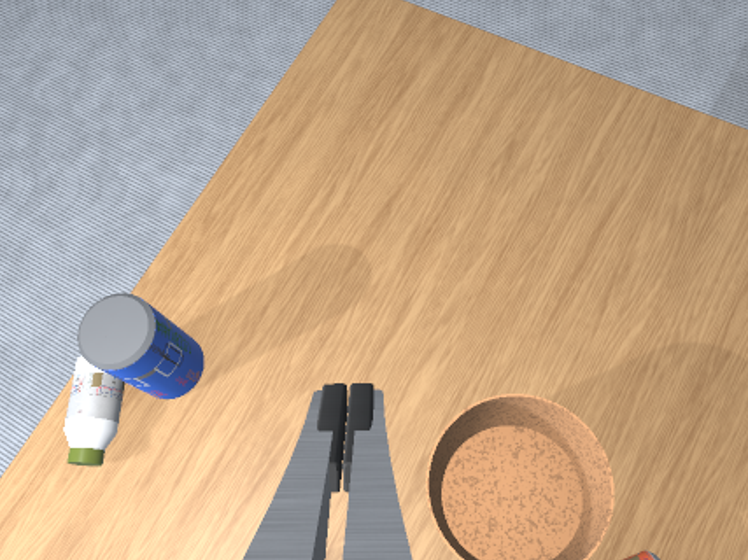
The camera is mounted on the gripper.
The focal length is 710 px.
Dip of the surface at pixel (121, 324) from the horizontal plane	0 deg
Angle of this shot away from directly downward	23 deg
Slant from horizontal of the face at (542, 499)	0 deg
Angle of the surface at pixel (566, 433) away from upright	4 deg
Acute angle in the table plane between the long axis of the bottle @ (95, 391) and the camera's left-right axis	88 deg
